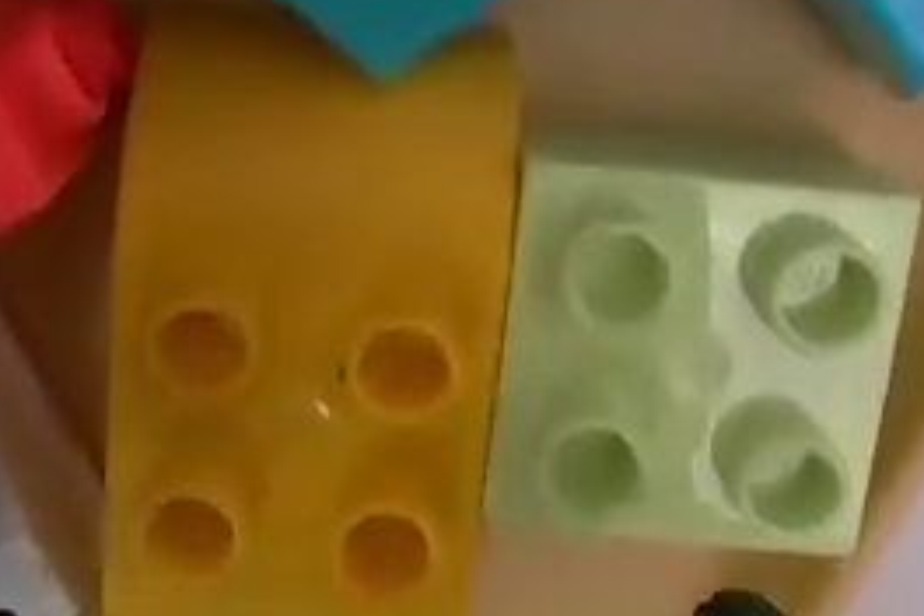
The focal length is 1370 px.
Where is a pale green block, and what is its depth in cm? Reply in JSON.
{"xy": [708, 351], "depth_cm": 11.2}
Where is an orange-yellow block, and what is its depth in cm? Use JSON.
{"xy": [292, 435], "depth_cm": 11.3}
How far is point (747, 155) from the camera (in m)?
0.119
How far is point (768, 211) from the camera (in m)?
0.109
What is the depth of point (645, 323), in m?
0.111
